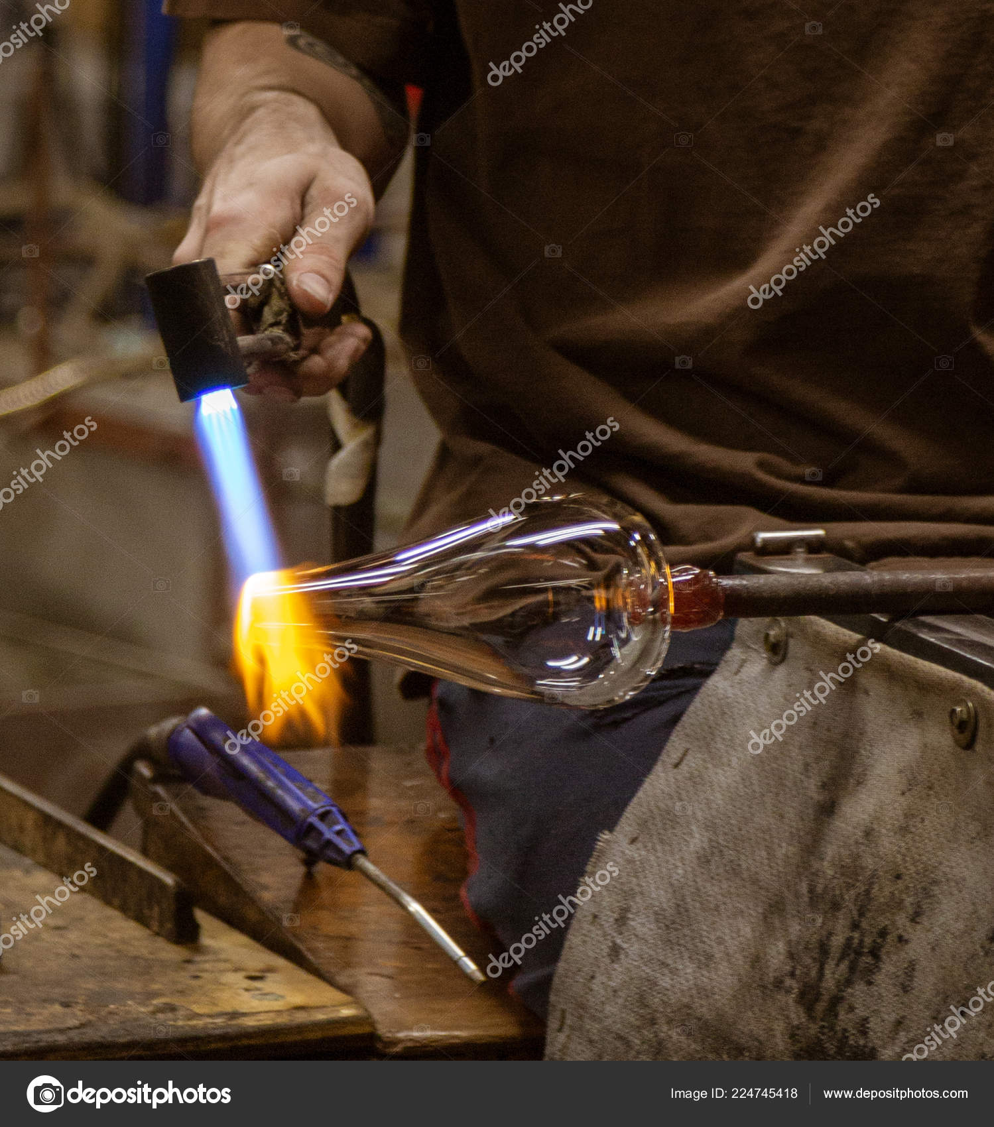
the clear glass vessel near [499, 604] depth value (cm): 95.4
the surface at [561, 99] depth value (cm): 120.6
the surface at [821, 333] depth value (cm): 116.7
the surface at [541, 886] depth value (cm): 108.0
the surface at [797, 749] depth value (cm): 102.8
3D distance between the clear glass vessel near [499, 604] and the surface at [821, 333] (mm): 332
